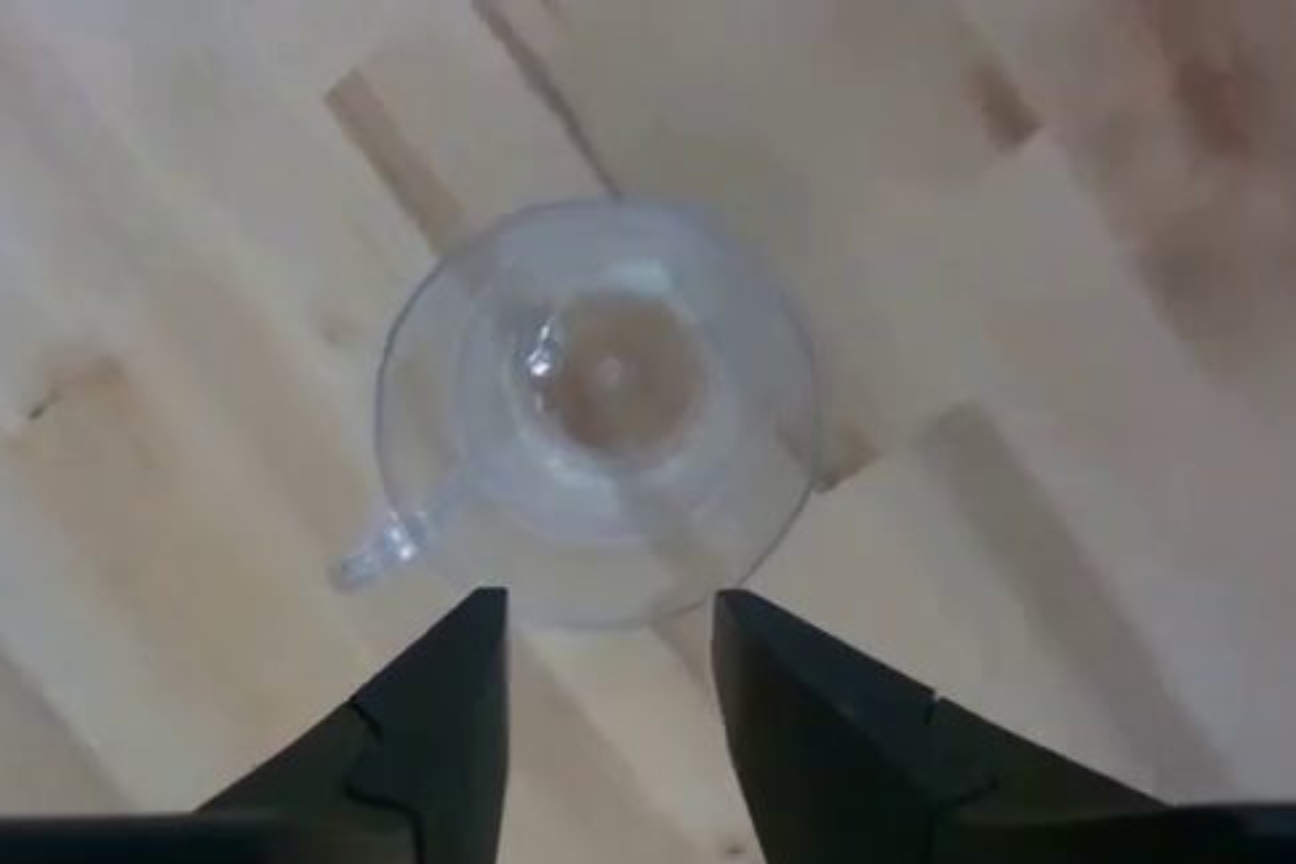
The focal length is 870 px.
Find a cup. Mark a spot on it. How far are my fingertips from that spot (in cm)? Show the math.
Where the fingertips would meet: at (635, 626), depth ≈ 10.9 cm
Cup: at (598, 404), depth ≈ 22.3 cm
Ahead = object depth - fingertip depth = 22.3 - 10.9 = 11.4 cm
Right of the fingertips ≈ 0.2 cm
Down from the fingertips ≈ -3.7 cm
Total distance = √(ahead² + right² + down²) = √(11.4² + 0.2² + (-3.7)²) = 12.0 cm
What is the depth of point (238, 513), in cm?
24.2
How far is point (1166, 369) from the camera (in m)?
0.207
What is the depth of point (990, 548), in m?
0.220
